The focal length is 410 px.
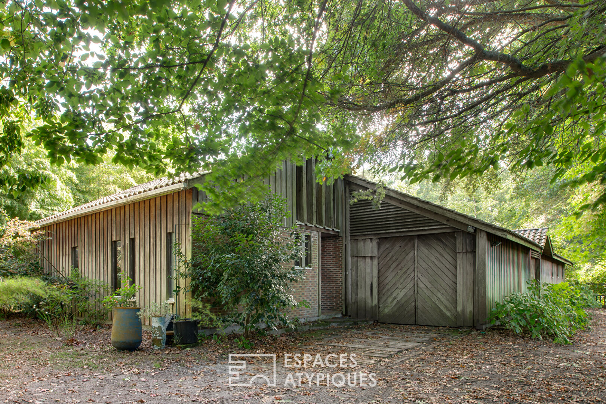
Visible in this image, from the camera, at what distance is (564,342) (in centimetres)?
952

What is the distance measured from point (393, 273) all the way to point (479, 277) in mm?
2744

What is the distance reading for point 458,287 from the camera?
11805 millimetres

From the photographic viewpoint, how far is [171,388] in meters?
5.52

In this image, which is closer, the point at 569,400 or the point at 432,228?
the point at 569,400

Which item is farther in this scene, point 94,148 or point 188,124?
point 188,124

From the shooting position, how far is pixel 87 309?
11750 millimetres

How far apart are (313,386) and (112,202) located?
726 centimetres

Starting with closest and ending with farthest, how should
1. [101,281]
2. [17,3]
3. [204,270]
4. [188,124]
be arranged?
[17,3] → [188,124] → [204,270] → [101,281]

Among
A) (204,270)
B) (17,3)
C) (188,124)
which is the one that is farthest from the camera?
(204,270)

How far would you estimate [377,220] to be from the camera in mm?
13438

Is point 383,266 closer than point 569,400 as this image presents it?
No

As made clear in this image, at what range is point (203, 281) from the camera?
8727 millimetres

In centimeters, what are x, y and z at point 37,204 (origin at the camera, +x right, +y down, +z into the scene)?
(-1175, 12, 1803)

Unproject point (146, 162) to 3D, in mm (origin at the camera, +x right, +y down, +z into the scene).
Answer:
(-2018, -503, 5254)

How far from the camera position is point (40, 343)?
875 centimetres

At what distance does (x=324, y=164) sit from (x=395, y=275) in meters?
6.26

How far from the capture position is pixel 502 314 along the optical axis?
35.3ft

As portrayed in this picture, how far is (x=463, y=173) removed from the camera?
380cm

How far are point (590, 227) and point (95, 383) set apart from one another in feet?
43.1

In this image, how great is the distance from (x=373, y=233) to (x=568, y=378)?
7.63 m

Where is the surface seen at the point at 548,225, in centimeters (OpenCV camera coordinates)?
(1528, 148, 2541)

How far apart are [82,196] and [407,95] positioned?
20143mm
